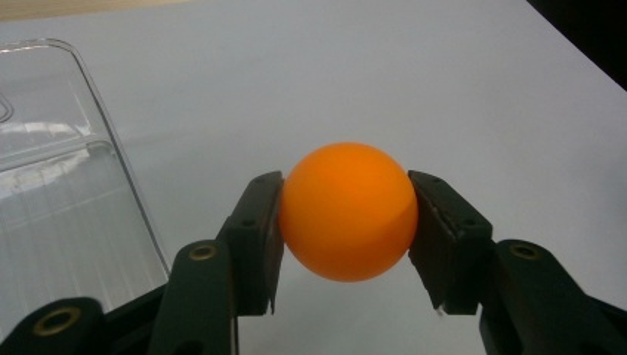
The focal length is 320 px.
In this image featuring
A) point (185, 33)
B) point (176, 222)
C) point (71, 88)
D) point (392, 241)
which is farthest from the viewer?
point (185, 33)

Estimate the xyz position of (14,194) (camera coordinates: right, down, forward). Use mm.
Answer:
(-166, 9, 176)

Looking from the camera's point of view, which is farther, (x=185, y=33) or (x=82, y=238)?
(x=185, y=33)

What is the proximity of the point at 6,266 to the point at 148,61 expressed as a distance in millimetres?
158

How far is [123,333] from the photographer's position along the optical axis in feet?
0.199

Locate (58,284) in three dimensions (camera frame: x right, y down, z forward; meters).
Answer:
(-0.131, 0.055, 0.163)

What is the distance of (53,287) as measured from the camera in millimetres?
162

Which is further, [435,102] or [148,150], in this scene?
[435,102]

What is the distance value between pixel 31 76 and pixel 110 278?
0.490 ft

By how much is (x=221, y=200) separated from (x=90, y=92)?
0.114 m

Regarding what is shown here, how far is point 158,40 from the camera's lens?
25.3cm

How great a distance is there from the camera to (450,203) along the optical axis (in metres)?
0.071

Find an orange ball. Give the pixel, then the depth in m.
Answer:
(348,213), 0.068 m

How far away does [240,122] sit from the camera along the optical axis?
0.783 feet

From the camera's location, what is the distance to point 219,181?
213 millimetres

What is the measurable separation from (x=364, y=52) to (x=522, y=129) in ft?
0.592

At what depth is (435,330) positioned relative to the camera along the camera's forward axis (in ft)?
0.674

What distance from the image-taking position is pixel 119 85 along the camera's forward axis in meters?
0.225
